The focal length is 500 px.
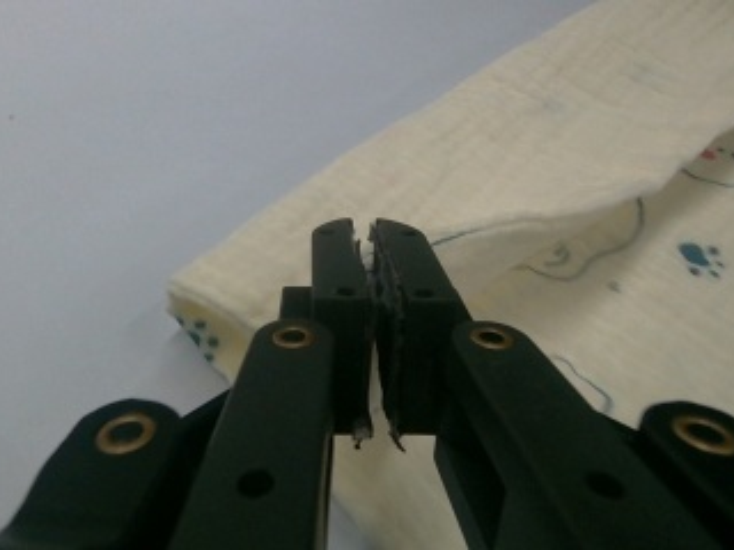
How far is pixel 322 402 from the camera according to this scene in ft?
0.212

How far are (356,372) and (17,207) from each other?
0.173m

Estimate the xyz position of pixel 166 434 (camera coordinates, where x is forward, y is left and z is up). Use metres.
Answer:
(0.059, 0.025, -0.020)

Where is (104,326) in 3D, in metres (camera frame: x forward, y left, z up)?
(0.156, 0.086, -0.017)

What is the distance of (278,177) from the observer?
0.198m

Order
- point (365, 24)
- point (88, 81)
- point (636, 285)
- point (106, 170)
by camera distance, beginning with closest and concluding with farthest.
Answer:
point (636, 285), point (106, 170), point (88, 81), point (365, 24)

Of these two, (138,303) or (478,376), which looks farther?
(138,303)

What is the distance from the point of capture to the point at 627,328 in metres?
0.164

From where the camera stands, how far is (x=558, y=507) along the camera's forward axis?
5.0 centimetres

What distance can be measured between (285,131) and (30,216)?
0.107 m

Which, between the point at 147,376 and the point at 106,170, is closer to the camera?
the point at 147,376

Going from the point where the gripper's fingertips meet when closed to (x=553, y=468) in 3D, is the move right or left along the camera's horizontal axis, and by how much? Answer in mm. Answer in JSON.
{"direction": "right", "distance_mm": 19}

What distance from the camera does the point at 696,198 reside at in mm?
199

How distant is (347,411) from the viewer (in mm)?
85

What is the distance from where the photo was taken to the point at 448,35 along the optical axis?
26.7cm

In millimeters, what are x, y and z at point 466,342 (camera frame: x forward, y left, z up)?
(78, -15, -10)

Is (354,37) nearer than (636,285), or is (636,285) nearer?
(636,285)

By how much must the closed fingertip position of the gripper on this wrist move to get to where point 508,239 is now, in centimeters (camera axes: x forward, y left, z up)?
(2.9, -3.7, 1.2)

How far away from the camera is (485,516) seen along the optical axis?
0.225ft

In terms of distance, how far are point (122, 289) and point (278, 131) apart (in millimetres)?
96

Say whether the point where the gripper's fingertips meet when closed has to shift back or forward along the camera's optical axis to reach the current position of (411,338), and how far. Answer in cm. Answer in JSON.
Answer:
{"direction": "back", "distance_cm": 2.8}

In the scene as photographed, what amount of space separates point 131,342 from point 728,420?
14.8 cm

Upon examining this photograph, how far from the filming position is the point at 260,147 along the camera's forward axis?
0.209 meters

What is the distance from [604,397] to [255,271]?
0.357ft

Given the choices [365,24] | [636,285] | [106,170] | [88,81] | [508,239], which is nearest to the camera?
[508,239]

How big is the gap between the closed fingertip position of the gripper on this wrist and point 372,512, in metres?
0.060
